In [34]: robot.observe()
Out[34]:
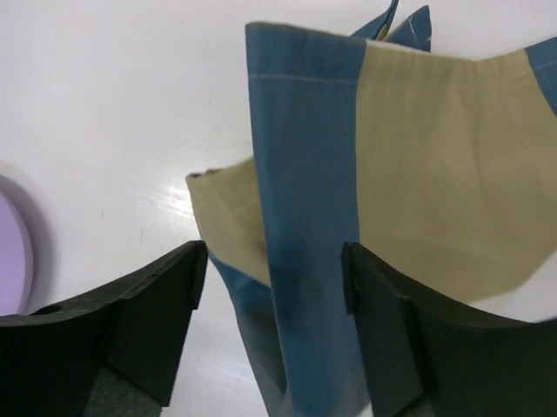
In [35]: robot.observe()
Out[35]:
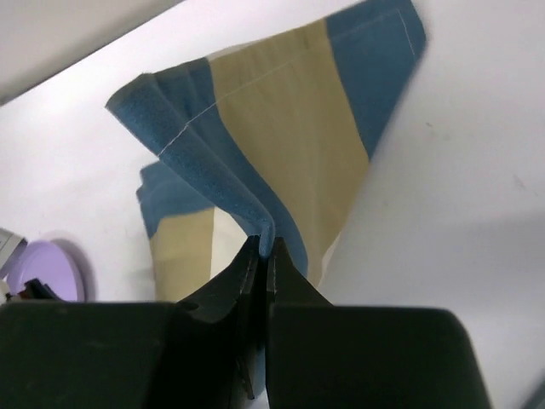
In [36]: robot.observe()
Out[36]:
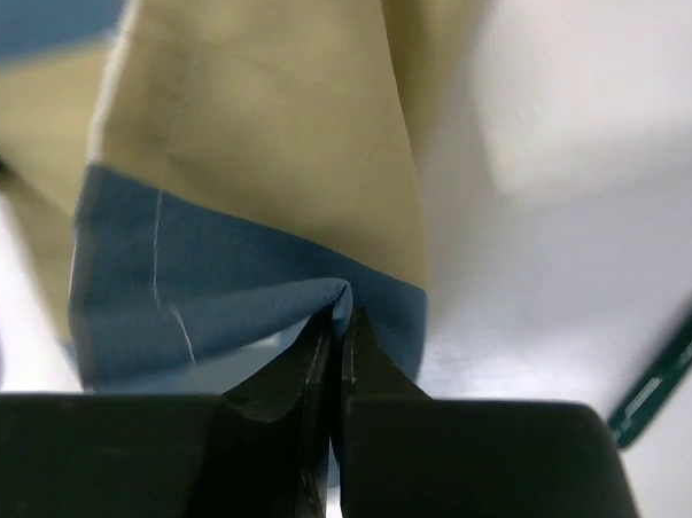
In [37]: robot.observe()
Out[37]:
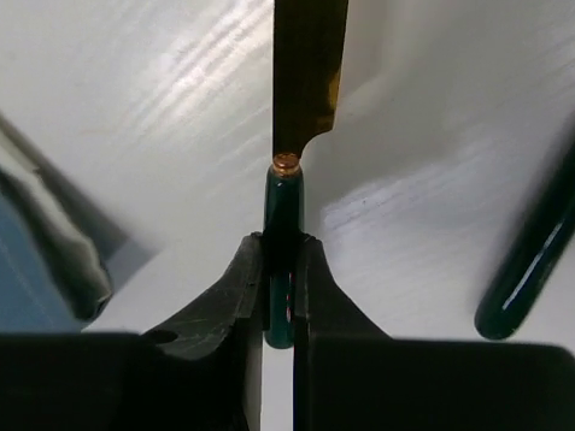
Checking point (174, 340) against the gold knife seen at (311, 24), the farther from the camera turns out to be the gold knife seen at (311, 24).
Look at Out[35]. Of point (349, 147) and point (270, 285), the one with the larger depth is point (349, 147).
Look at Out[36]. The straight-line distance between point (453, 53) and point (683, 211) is 4.5 inches.
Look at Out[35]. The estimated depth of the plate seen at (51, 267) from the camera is 22.0 inches.
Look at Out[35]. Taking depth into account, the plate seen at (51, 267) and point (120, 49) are 14.9 inches apart.
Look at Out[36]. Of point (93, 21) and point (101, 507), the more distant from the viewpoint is point (93, 21).
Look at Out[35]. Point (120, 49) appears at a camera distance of 21.2 inches.
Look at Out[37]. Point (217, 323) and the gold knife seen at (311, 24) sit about 2.5 inches from each other.
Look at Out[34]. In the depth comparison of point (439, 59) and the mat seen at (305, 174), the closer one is the mat seen at (305, 174).
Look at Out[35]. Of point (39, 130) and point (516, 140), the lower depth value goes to point (516, 140).
